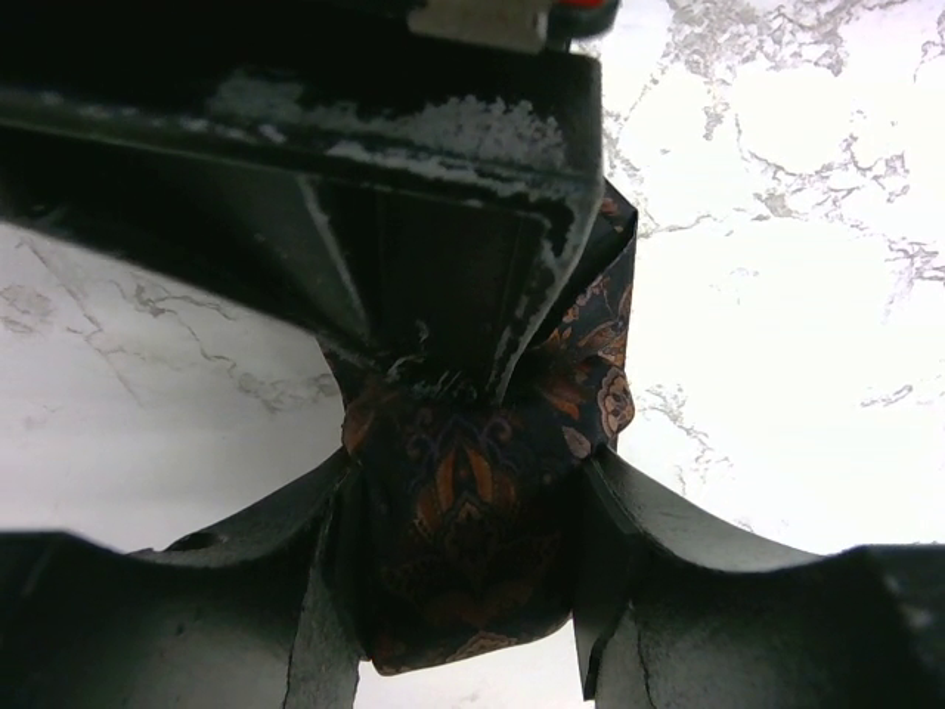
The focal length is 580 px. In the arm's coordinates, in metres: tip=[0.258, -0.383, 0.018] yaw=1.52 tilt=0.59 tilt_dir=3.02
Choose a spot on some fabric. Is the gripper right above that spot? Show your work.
Fabric: at (470, 516)
Going straight down, the gripper lands at: (474, 429)
Error right in the image ≈ -0.003 m
Error up in the image ≈ 0.004 m
Image right, in the arm's axes = (cos(yaw), sin(yaw)) = (cos(1.52), sin(1.52)) = (0.051, 0.999)
Image up, in the arm's axes = (-sin(yaw), cos(yaw)) = (-0.999, 0.051)
Move = error right × image right + error up × image up = -0.003 × (0.051, 0.999) + 0.004 × (-0.999, 0.051) = (-0.004, -0.003) m
Target = tip + move = (0.258, -0.383) + (-0.004, -0.003) = (0.254, -0.386) m
Length of the move = √((-0.004)² + (-0.003)²) = 0.005 m
Lined up (within 0.02 m)? 0.005 < 0.02, so yes
